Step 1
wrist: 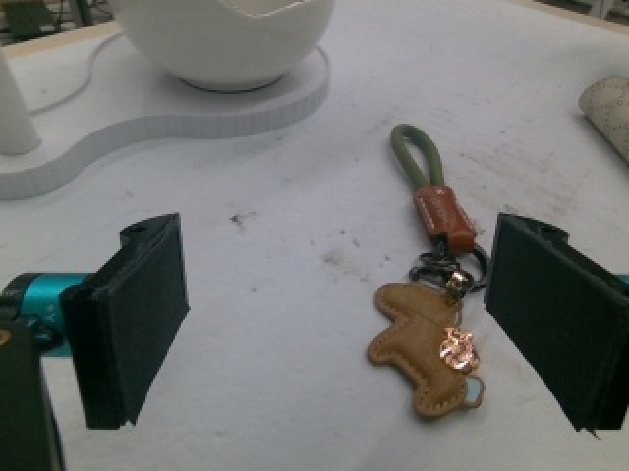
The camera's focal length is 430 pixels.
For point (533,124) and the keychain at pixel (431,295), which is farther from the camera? point (533,124)
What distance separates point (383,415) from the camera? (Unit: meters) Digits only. 0.146
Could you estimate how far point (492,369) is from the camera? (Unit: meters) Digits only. 0.162
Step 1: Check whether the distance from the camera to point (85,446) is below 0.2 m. yes
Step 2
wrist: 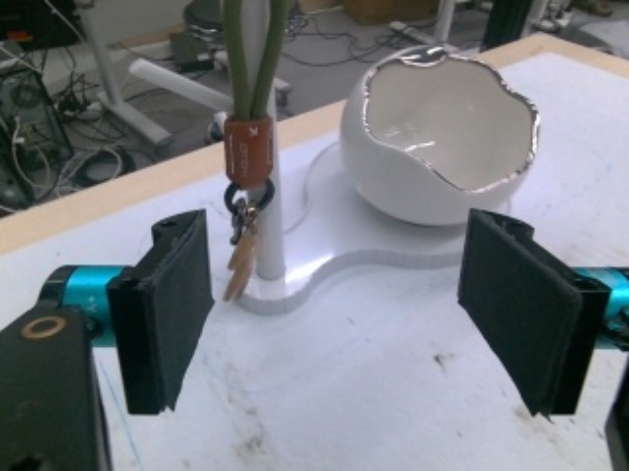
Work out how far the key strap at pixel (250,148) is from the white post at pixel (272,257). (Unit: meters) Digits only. 0.089
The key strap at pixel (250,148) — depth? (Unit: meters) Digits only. 0.205
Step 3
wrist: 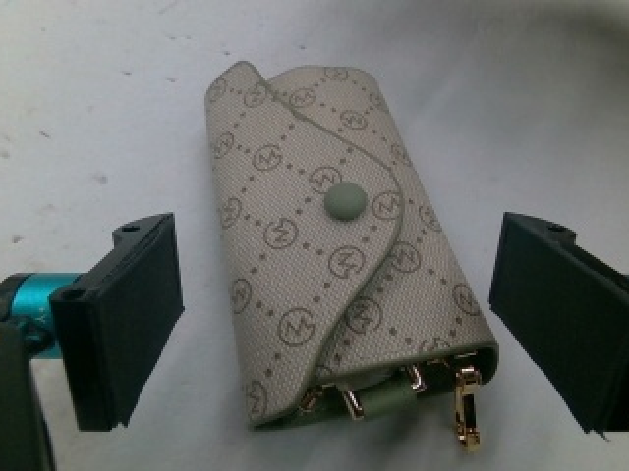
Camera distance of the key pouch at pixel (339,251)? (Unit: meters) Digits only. 0.100
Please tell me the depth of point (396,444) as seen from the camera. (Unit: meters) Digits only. 0.109
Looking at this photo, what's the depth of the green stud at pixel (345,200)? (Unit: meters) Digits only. 0.105
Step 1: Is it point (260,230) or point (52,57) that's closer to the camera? point (260,230)
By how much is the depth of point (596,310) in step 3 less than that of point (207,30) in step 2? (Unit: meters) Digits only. 0.990
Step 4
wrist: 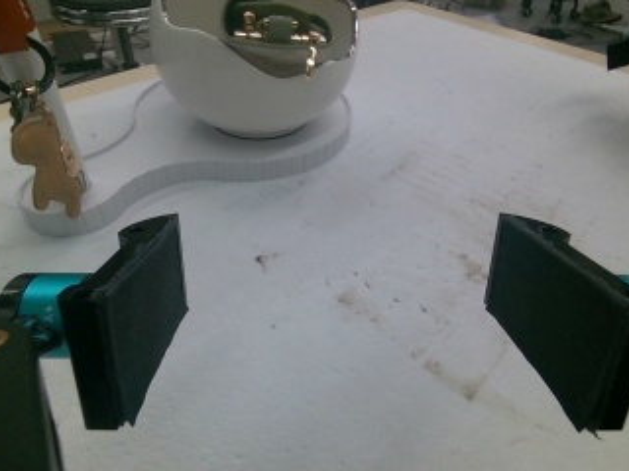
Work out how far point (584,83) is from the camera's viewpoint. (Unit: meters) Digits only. 0.452
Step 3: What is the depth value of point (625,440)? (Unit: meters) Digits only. 0.114
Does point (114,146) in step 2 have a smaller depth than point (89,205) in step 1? no
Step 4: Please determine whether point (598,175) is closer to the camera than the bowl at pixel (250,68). no
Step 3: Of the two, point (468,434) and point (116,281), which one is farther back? point (468,434)
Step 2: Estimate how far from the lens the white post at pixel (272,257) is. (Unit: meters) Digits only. 0.274
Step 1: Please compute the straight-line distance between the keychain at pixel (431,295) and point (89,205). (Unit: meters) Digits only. 0.165
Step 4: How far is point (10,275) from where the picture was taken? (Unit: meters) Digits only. 0.208
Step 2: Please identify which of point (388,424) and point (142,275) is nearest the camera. point (142,275)
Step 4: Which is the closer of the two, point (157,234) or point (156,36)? point (157,234)
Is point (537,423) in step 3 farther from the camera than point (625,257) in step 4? no
